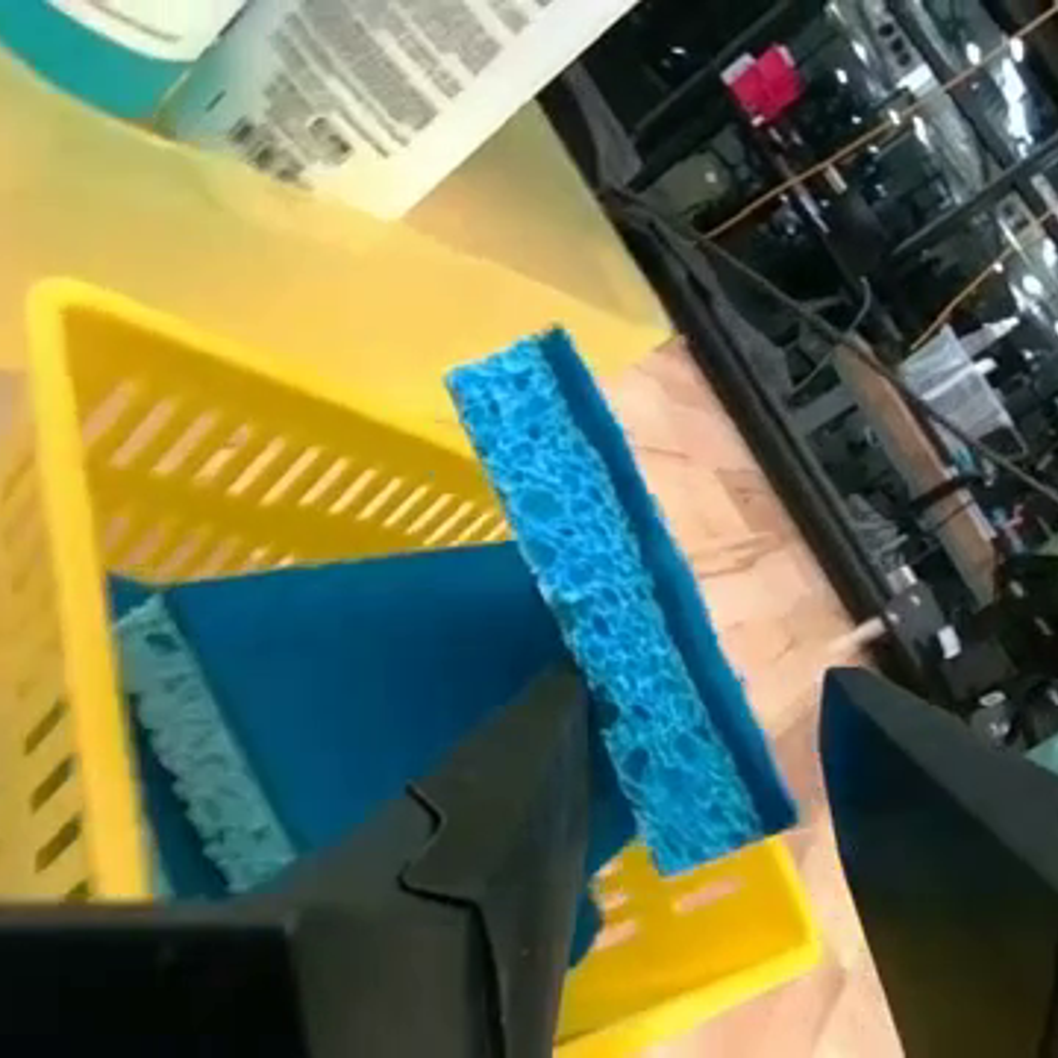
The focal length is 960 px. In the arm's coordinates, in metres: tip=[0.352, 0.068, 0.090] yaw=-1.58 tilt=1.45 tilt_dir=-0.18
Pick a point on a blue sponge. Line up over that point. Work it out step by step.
Blue sponge: pixel (697, 774)
Spot straight below the gripper: (153, 1025)
Error right in the picture ≈ -0.003 m
Error up in the picture ≈ -0.012 m (as if seen from straight overhead; perspective puts the point's pixel above the landing spot)
Picture right, in the arm's axes = (cos(yaw), sin(yaw)) = (cos(-1.58), sin(-1.58)) = (-0.009, -1.000)
Picture up, in the arm's axes = (-sin(yaw), cos(yaw)) = (1.000, -0.009)
Move = error right · picture right + error up · picture up = -0.003 · (-0.009, -1.000) + (-0.012) · (1.000, -0.009) = (-0.012, 0.003) m
Target = tip + move = (0.352, 0.068) + (-0.012, 0.003) = (0.340, 0.071) m
Distance to move = √((-0.012)² + 0.003²) = 0.012 m
Lined up before the move (within 0.02 m)? 0.012 < 0.02, so yes
